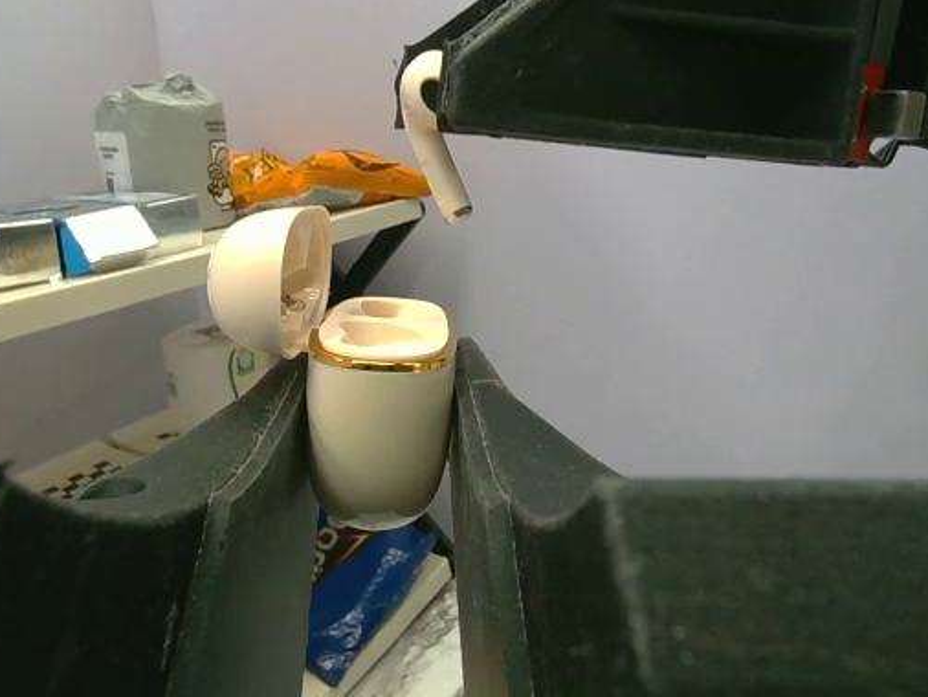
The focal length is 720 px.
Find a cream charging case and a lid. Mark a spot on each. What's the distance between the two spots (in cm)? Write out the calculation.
Cream charging case: at (382, 353), depth: about 10.7 cm
Lid: at (272, 257), depth: about 11.4 cm
Offset in the image plane: about 2.3 cm
Depth offset = 11.4 - 10.7 = 0.7 cm
Straight-line distance = sqrt(offset in the image plane^2 + depth offset^2) = sqrt(2.3^2 + 0.7^2) = 2.4 cm
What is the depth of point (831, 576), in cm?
3.2
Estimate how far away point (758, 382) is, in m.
0.694
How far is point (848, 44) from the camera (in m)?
0.135
